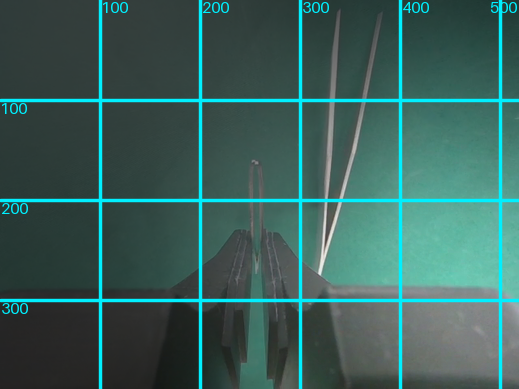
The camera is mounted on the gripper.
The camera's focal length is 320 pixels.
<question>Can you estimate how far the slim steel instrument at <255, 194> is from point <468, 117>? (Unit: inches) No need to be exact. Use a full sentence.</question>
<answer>The distance from point <468, 117> to the slim steel instrument at <255, 194> is 4 in.</answer>
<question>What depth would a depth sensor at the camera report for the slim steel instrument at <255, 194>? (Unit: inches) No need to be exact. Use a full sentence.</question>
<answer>From the viewpoint of this photo, the slim steel instrument at <255, 194> is 6 in away.</answer>
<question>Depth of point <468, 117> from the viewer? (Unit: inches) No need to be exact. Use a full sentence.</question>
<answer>The camera sees point <468, 117> at a depth of 6 in.</answer>
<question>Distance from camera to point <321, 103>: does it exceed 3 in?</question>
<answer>Yes.</answer>
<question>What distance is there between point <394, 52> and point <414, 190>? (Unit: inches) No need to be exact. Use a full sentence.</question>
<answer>The vector from point <394, 52> to point <414, 190> has a length of 3 in.</answer>
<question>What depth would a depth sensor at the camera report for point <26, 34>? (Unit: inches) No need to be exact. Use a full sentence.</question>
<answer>From the viewpoint of this photo, point <26, 34> is 5 in away.</answer>
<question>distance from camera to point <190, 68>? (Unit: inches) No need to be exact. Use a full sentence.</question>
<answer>The distance from the camera to point <190, 68> is 5 in.</answer>
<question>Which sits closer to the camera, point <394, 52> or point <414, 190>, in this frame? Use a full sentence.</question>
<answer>Of point <394, 52> and point <414, 190>, the lower depth value goes to point <394, 52>.</answer>
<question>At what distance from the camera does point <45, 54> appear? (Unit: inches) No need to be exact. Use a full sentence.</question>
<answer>Looking through the camera, point <45, 54> is about 5 in away.</answer>
